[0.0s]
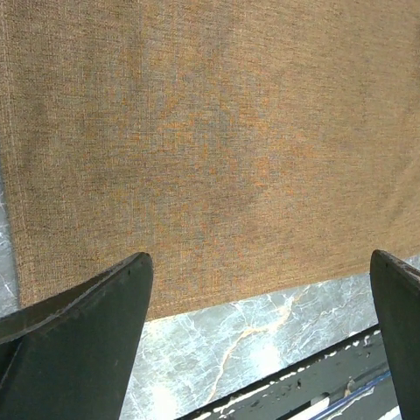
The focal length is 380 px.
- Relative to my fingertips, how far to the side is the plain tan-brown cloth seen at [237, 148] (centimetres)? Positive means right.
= -1.6
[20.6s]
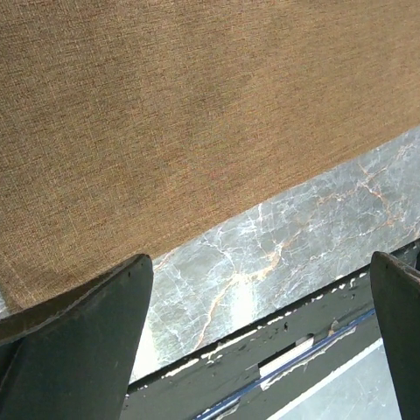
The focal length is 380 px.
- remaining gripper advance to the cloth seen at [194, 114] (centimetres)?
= 10.6
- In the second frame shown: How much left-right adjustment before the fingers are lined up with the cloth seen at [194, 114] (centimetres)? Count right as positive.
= -3.8
